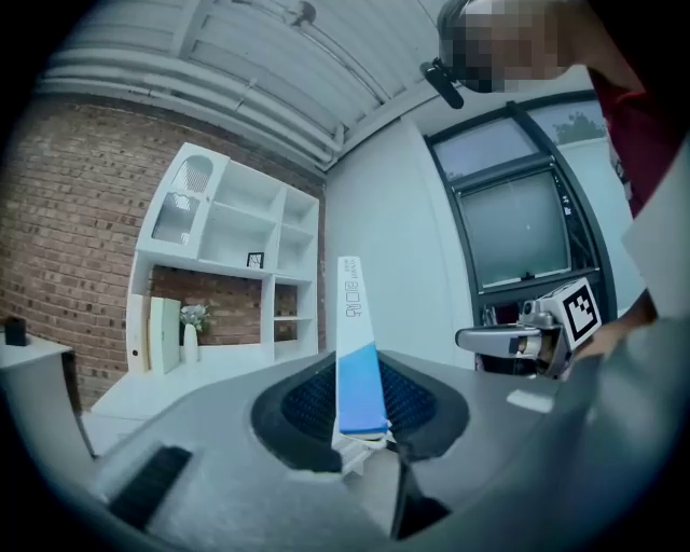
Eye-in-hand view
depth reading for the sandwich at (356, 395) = no sandwich in this image
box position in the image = (357, 345)
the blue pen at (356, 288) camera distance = not in view
